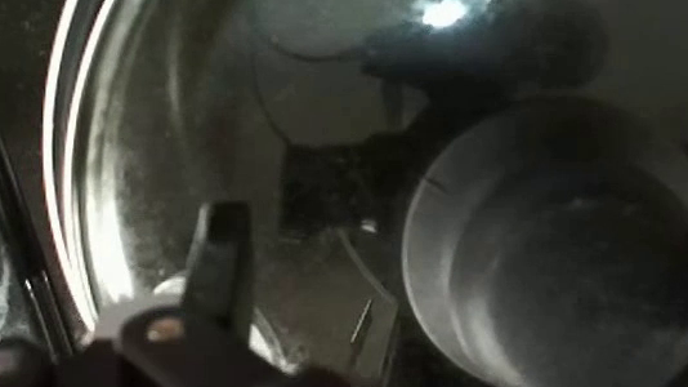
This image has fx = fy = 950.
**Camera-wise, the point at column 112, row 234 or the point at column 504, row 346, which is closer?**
The point at column 504, row 346

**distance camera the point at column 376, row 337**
29.2 cm

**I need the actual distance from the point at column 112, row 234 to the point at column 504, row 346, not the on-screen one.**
9.2 cm

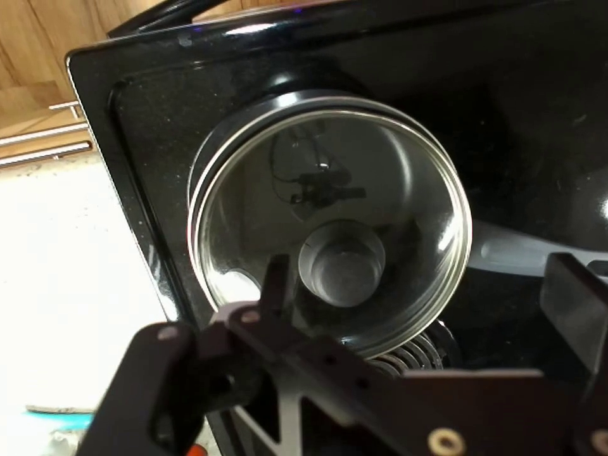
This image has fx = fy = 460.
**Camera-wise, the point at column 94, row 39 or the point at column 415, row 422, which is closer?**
The point at column 415, row 422

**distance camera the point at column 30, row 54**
116.3 cm

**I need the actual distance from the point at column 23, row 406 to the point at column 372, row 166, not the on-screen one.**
46.9 cm

